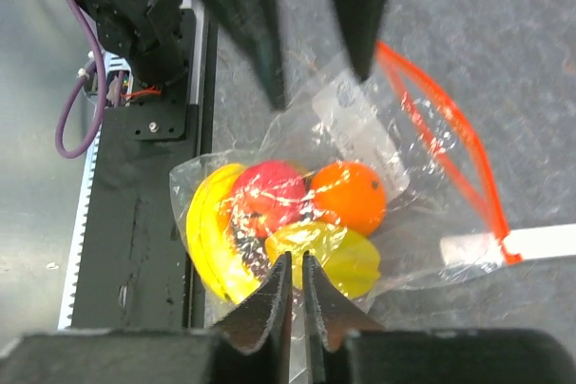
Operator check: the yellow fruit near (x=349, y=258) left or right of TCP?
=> right
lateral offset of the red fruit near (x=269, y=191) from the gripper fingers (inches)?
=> 1.0 to the left
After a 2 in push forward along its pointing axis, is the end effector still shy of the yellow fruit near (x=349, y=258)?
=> Yep
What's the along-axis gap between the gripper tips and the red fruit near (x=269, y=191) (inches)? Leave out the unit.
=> 5.3
